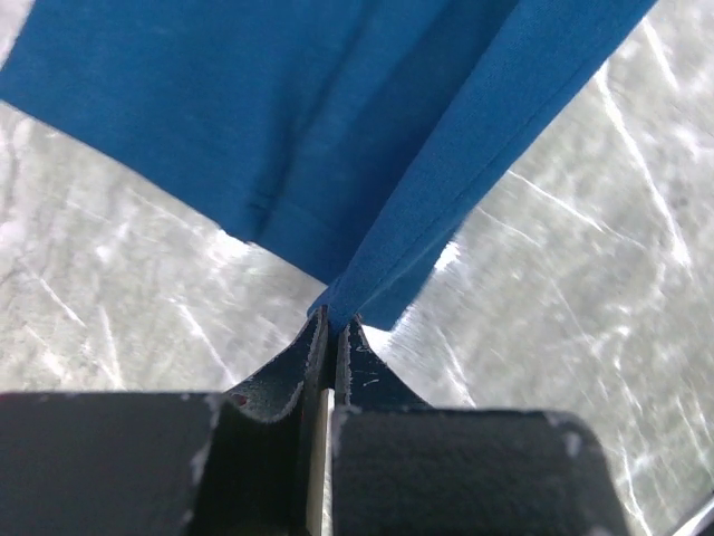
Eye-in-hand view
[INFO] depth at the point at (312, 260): 21.6cm
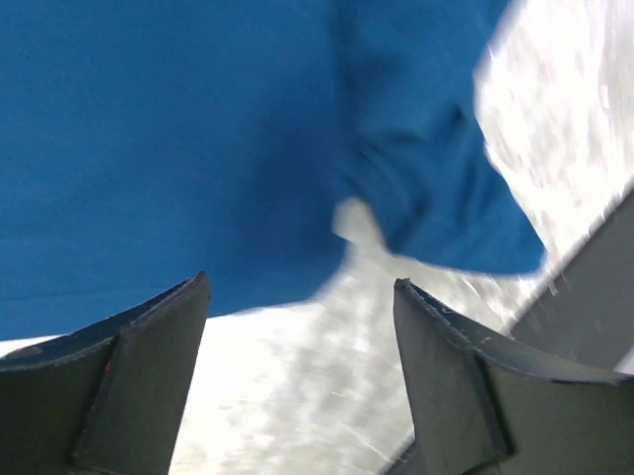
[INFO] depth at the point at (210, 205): 23.3cm
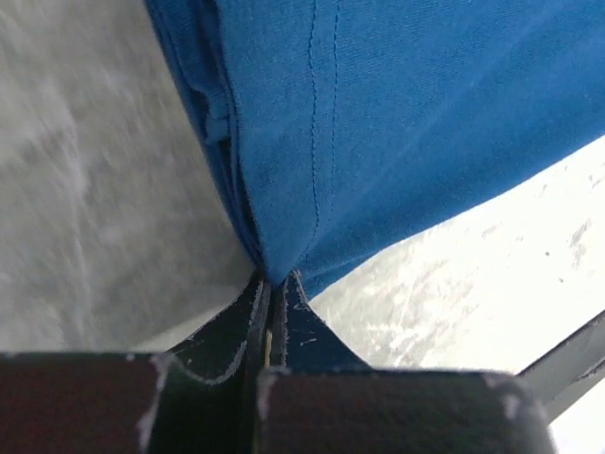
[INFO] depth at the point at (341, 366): 7.7cm
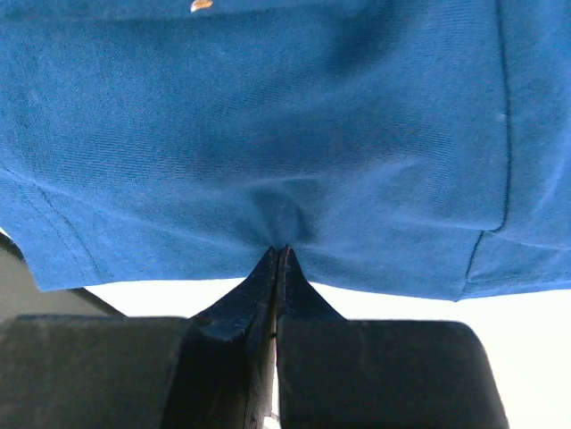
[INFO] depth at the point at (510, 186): 11.8cm
